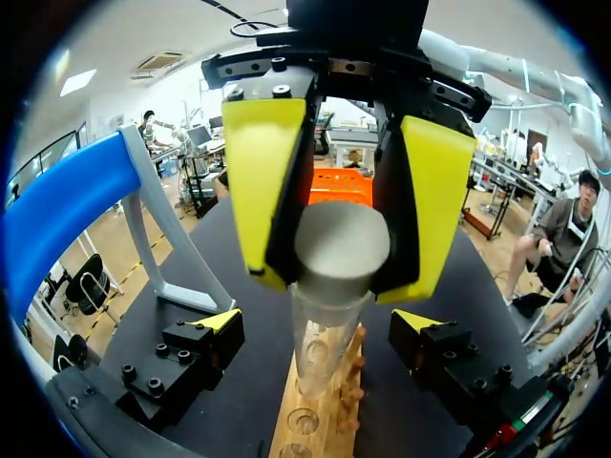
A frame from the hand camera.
[INFO] the point at column 178, row 135 range from camera (inches): 74
[INFO] the point at column 244, row 385 camera depth (inches): 7
[INFO] camera range to the point at column 362, row 168 (inches): 88
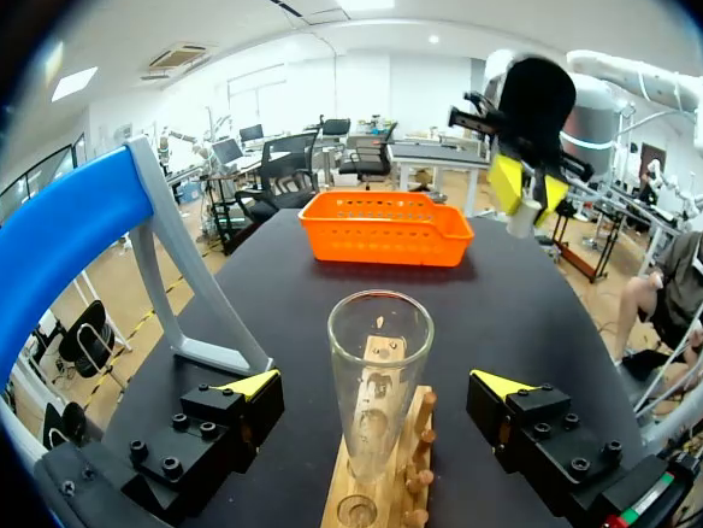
[INFO] the point at column 309, row 89 range from camera (inches): 169
[INFO] the point at column 317, row 467 camera depth (inches): 7
[INFO] camera range to the point at column 246, row 306 (inches): 15
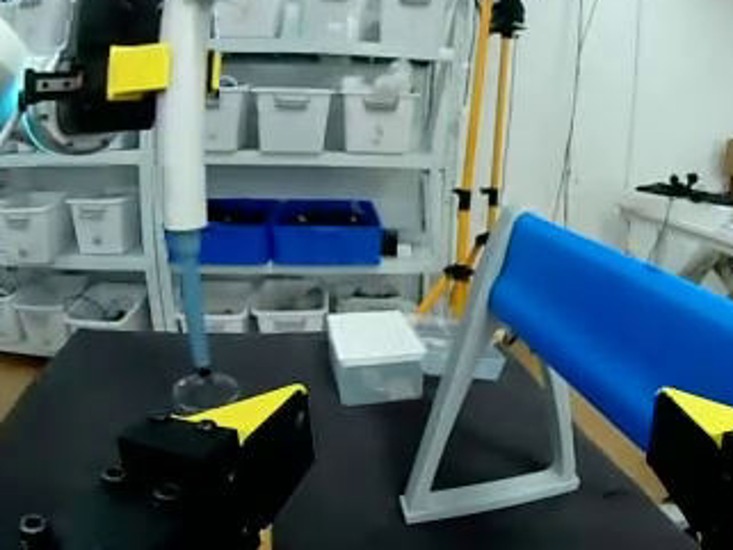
[INFO] the point at column 407, row 37 range from camera (inches): 66
[INFO] the point at column 578, row 83 camera depth (inches): 90
[INFO] camera range to the small white box at pixel column 375, row 354 (inches): 22
